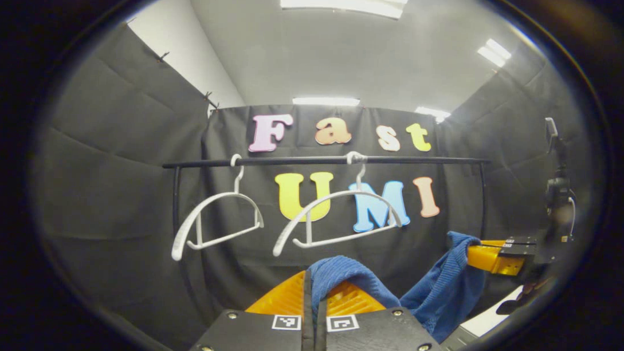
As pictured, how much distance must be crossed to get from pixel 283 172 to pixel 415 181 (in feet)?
2.578

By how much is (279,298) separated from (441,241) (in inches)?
43.60

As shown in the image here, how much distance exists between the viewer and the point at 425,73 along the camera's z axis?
69.79 inches

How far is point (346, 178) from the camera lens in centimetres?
100.1

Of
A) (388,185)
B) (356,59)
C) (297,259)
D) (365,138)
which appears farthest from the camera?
(356,59)

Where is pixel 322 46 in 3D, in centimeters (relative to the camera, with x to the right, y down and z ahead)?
(12.6, -170.3, 163.5)

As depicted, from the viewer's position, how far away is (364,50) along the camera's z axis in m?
1.625

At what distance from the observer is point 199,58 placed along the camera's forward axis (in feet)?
3.890

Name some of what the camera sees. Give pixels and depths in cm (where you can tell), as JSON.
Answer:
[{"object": "rail", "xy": [324, 161], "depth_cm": 39.0}, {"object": "blue garment", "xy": [447, 288]}]

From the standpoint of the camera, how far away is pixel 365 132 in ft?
3.791

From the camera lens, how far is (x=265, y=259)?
2.672 ft

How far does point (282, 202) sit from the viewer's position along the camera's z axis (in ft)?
3.157

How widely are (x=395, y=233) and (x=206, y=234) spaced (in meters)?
1.059

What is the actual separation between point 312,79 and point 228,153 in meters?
1.880

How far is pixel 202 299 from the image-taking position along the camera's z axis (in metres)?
0.698

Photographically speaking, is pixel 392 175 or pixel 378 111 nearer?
pixel 392 175

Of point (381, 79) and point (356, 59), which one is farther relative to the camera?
point (381, 79)

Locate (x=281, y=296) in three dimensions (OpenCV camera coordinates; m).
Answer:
(-0.018, 0.082, 0.086)
